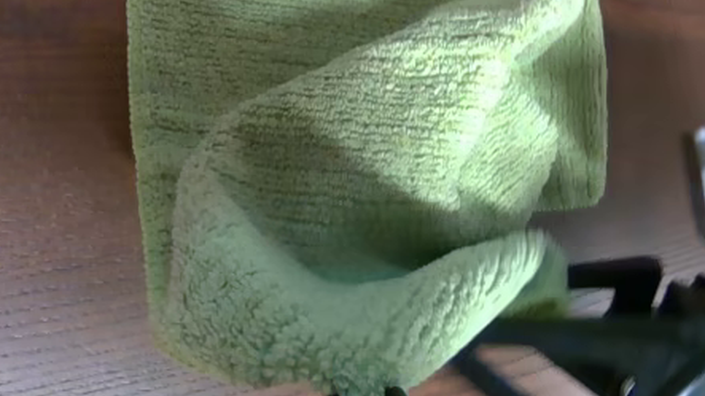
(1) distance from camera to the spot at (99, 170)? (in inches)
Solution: 6.8
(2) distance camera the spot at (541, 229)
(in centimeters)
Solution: 26.2
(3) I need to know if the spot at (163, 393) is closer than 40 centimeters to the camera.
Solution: yes
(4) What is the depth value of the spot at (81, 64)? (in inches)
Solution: 6.7
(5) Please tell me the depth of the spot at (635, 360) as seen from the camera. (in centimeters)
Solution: 14.3
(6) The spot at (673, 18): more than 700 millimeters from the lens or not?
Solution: no
